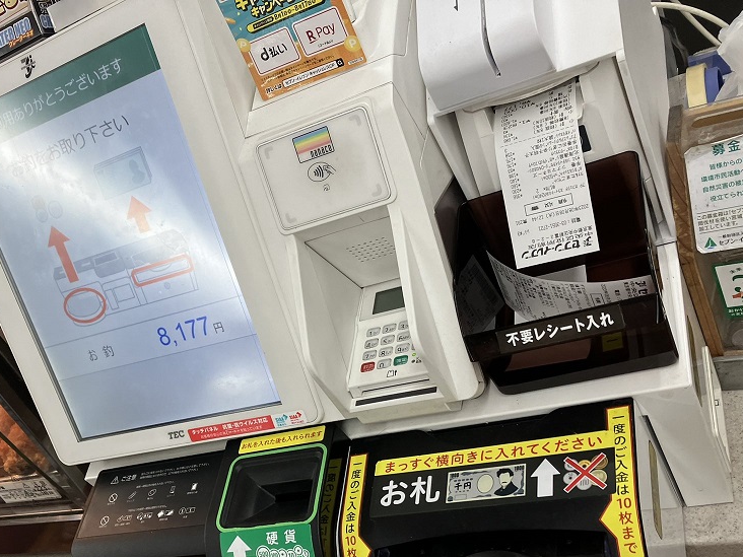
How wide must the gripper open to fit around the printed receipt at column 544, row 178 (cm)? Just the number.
5.5

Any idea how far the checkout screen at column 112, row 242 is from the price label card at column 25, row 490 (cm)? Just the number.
33.5

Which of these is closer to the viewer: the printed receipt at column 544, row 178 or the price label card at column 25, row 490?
printed receipt

